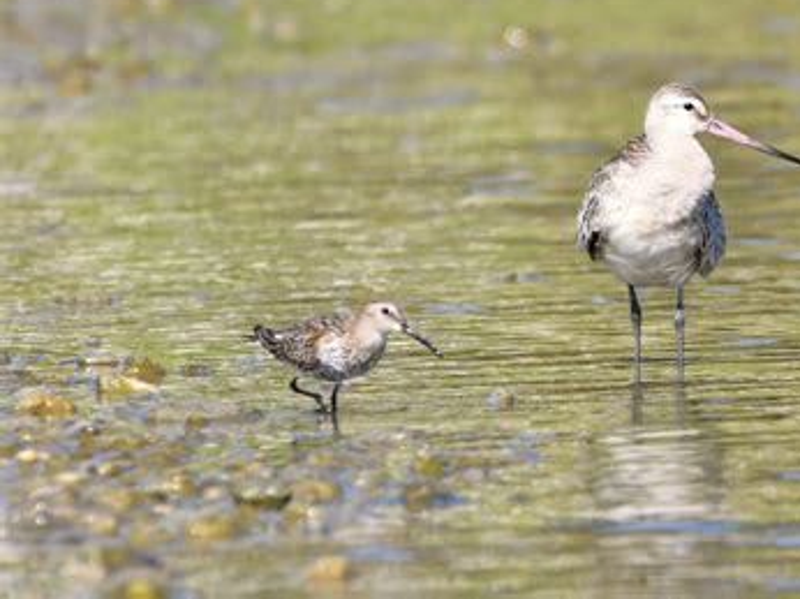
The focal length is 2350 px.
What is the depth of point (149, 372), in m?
12.61
